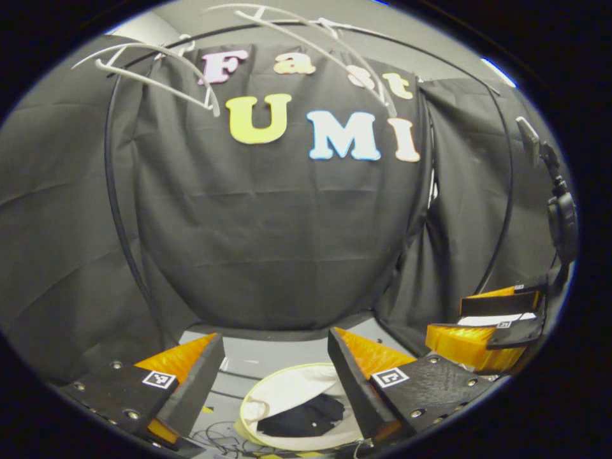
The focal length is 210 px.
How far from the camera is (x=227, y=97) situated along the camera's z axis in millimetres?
722

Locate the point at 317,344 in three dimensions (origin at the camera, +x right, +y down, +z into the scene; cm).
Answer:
(8.6, 66.6, 89.7)

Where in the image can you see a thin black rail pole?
[118,210]

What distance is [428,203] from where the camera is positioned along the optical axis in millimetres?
856

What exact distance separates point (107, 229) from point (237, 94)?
0.910 meters

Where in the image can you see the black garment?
(303,417)

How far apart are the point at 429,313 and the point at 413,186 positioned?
2.579ft

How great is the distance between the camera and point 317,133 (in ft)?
2.624

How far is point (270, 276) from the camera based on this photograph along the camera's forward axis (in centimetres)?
86.6

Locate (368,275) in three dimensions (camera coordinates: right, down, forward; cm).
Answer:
(29.8, 23.9, 90.0)

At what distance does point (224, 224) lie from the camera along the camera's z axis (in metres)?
0.797

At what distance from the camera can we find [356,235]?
0.862 m

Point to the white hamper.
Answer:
[292,390]

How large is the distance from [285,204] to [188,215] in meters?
0.423

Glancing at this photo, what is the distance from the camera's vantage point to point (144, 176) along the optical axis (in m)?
0.701

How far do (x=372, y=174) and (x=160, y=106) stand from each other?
1084mm

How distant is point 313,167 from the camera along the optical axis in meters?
0.804
